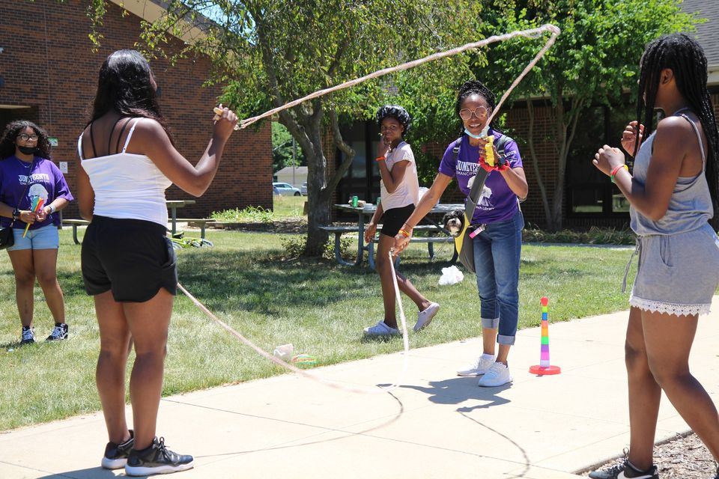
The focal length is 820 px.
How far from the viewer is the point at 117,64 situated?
12.9 feet

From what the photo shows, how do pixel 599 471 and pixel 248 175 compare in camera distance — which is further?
pixel 248 175

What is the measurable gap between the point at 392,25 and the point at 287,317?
545 centimetres

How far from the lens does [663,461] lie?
13.5 feet

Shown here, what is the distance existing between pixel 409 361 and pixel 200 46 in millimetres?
7947

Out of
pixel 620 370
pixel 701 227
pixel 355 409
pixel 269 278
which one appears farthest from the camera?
pixel 269 278

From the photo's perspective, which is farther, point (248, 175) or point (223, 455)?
point (248, 175)

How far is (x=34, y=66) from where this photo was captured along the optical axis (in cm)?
2277

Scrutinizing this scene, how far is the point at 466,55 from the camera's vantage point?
44.9 feet

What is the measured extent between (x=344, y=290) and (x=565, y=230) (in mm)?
9910

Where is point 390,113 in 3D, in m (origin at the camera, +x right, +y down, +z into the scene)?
(0.28, -1.14, 7.41)

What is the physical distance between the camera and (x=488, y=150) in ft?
16.4

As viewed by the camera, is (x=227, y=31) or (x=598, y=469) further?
(x=227, y=31)

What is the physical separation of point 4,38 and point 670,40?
22.1 metres

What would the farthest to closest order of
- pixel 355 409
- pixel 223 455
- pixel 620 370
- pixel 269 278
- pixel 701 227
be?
1. pixel 269 278
2. pixel 620 370
3. pixel 355 409
4. pixel 223 455
5. pixel 701 227

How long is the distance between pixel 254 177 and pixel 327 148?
4091 mm

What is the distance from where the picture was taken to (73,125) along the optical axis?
77.5ft

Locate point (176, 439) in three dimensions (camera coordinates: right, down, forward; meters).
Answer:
(-1.03, 1.12, 4.59)

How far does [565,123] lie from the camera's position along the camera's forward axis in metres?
19.1

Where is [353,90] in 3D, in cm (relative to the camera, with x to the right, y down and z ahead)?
(-10, -256, 1400)

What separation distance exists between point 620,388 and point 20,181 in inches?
209

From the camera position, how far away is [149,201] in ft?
12.8

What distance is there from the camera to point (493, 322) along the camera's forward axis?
591 cm
